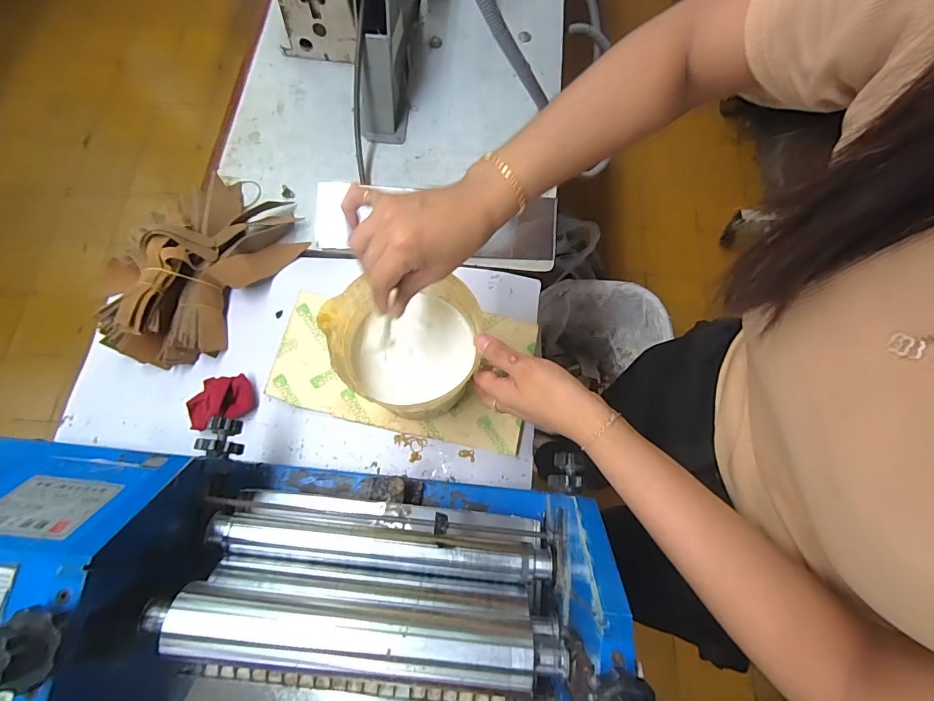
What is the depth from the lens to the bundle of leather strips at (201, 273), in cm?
55.0
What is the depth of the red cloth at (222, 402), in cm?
52.5
